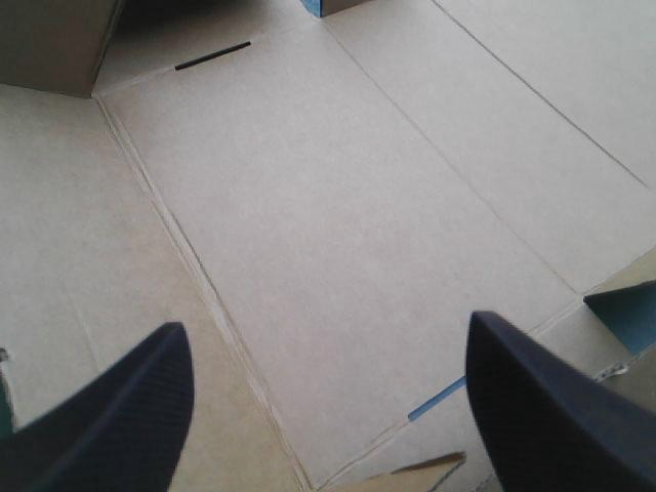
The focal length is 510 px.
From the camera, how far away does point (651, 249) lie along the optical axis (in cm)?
30.9

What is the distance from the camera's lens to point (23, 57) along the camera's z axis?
12.65 inches

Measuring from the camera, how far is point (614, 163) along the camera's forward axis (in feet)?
1.13

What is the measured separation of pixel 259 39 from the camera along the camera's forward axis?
39.2cm

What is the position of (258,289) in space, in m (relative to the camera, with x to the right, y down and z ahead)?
(-0.036, 0.038, 0.278)

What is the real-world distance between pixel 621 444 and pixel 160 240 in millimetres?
261

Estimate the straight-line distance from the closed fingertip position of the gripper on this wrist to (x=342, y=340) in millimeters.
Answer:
149

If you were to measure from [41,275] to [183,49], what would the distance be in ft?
0.64

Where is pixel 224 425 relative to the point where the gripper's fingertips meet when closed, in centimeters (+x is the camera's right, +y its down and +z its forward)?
(-4.8, 6.4, 11.8)

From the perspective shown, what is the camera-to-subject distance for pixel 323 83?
1.214 ft

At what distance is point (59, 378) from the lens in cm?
24.6

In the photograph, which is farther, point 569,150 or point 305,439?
point 569,150

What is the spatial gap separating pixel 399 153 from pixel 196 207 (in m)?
0.14

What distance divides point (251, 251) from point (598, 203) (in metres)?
0.22

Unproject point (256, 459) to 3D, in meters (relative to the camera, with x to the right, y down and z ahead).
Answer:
(-0.030, 0.108, 0.231)

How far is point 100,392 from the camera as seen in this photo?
0.281 feet

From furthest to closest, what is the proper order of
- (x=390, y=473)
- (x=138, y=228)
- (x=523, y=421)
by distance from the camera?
(x=138, y=228) > (x=390, y=473) > (x=523, y=421)

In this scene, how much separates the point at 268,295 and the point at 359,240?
6.3 cm

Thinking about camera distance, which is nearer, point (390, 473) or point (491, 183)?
point (390, 473)

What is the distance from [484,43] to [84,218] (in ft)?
1.05

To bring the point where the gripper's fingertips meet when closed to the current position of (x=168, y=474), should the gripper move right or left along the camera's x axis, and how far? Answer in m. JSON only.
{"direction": "left", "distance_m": 0.033}

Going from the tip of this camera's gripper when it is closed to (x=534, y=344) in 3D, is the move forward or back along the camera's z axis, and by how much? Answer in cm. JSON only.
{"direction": "back", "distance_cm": 2.1}

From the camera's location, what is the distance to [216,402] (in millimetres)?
244

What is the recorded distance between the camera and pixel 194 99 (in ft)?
1.16

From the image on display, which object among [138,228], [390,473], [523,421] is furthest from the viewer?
[138,228]

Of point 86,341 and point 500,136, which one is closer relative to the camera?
point 86,341

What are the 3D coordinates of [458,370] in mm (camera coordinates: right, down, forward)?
(69, 77, 260)
